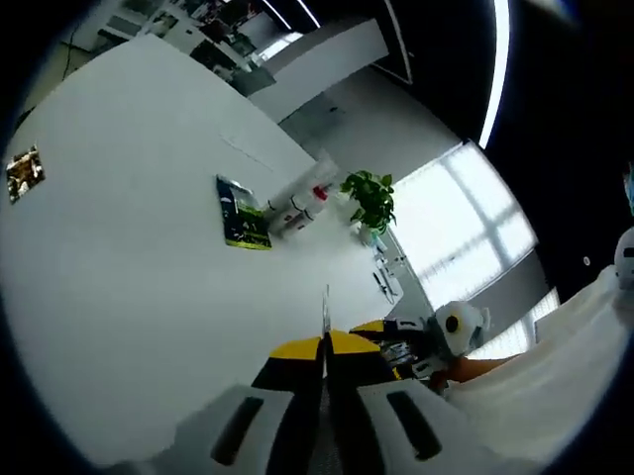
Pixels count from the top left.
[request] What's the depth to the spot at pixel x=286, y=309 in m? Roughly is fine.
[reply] 0.34 meters
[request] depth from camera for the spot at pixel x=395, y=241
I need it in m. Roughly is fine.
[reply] 2.45 meters
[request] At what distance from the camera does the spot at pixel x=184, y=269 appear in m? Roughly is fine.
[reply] 0.21 meters
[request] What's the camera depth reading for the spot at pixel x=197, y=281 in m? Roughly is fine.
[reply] 0.22 meters
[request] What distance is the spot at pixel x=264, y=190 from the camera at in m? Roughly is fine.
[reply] 0.51 meters
